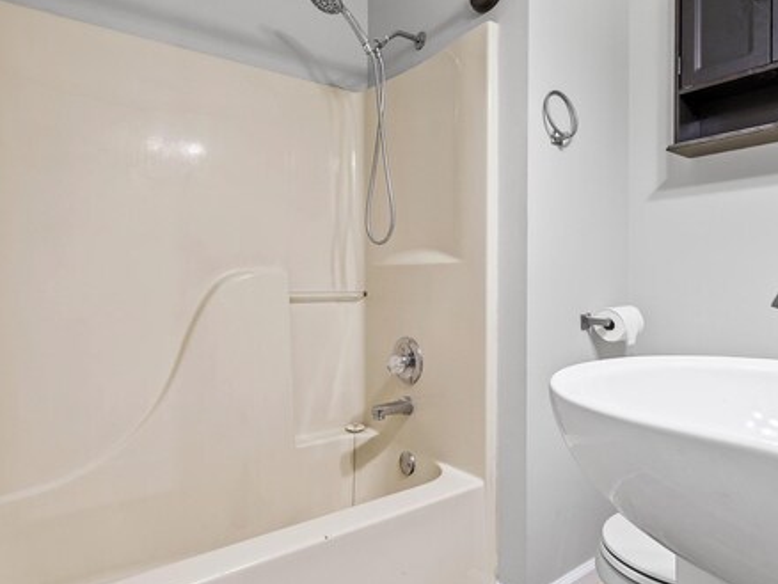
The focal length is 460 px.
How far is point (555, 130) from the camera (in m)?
1.175
